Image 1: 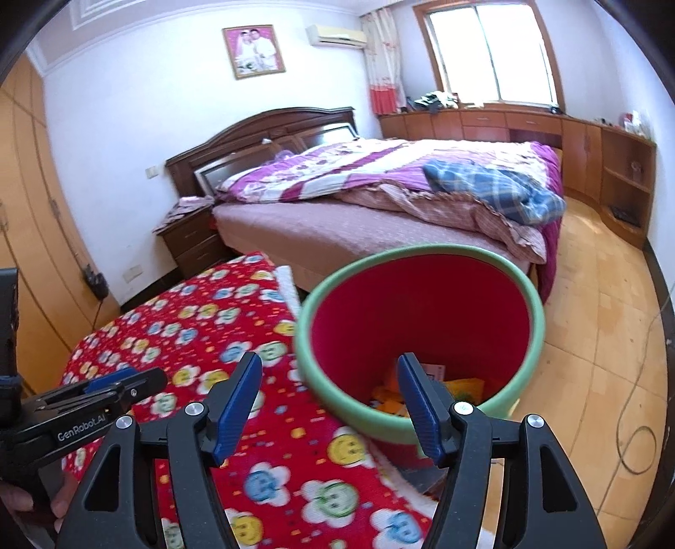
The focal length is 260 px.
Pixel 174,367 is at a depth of 11.2 inches.
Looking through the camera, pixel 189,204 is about 65.5 inches away.
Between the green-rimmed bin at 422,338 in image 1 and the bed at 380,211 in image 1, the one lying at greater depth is the bed.
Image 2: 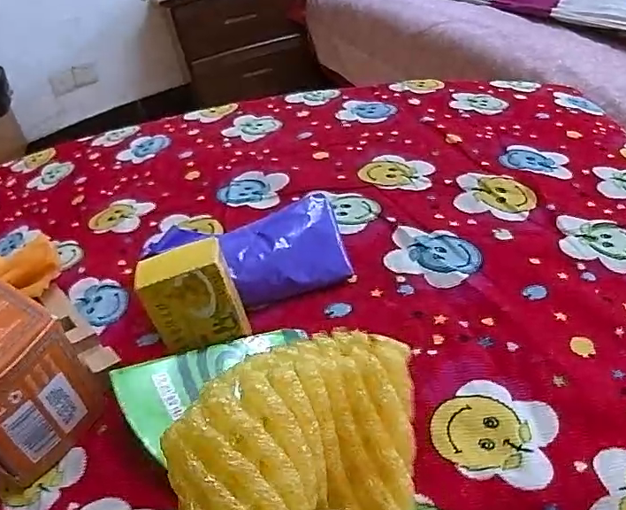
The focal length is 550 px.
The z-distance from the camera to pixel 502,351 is 6.6 inches.
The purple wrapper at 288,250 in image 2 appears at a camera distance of 8.0 inches.
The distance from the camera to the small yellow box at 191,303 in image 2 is 6.5 inches.
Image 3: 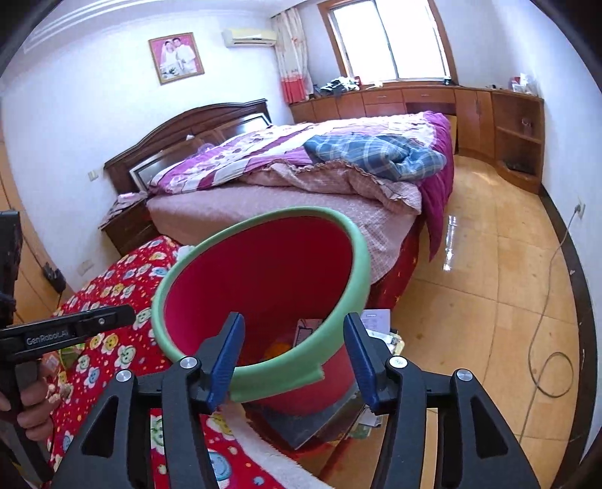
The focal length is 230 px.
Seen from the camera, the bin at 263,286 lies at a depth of 15.3 inches.
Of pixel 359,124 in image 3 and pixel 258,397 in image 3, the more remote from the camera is pixel 359,124 in image 3.
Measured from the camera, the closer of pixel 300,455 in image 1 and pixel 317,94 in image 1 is pixel 300,455 in image 1.
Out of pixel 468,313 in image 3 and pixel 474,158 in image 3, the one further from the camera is pixel 474,158 in image 3.
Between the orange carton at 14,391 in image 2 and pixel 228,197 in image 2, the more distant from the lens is pixel 228,197 in image 2.
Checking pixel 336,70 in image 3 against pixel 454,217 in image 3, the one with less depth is pixel 454,217 in image 3.
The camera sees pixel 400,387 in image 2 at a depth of 4.7 inches.
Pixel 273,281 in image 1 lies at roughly 16.1 inches from the camera.
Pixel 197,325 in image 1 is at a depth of 13.8 inches.
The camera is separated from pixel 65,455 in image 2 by 6.2 inches.
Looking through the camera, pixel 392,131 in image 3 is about 40.6 inches away.
